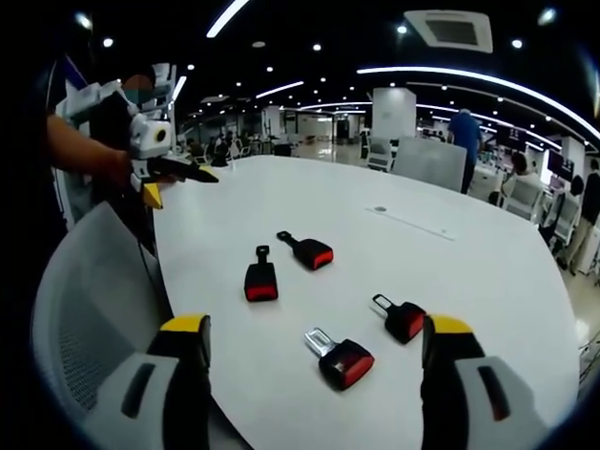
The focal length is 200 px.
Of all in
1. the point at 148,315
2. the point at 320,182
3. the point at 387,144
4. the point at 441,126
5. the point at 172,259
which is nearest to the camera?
the point at 148,315

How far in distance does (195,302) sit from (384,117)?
19.139ft

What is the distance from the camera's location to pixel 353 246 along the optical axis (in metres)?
0.417

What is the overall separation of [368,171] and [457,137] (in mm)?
1866

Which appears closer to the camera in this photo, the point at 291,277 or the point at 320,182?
the point at 291,277

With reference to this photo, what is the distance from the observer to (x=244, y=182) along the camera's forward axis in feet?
3.104

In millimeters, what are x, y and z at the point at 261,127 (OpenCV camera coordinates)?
(-1276, -3197, 5994)

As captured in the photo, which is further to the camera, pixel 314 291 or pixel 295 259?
pixel 295 259

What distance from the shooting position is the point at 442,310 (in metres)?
0.234

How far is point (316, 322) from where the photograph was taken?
0.818 feet

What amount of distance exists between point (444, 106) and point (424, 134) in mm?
1227

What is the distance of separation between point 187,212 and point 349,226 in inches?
21.10

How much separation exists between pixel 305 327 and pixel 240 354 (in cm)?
9.4

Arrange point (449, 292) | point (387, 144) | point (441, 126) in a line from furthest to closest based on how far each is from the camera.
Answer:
point (441, 126), point (387, 144), point (449, 292)

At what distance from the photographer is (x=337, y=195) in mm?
720

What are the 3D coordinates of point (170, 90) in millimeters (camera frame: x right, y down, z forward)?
(-1488, -1524, 1533)

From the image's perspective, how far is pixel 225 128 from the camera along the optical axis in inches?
230.01

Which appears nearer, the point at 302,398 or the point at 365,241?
the point at 302,398

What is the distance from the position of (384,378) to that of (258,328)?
17.3cm

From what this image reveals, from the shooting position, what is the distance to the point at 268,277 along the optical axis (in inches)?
11.56

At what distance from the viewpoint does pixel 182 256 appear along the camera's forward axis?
1.283 feet

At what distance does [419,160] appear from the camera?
39.35 inches

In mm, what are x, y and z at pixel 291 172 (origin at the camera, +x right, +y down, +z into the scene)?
(-49, -292, 1096)
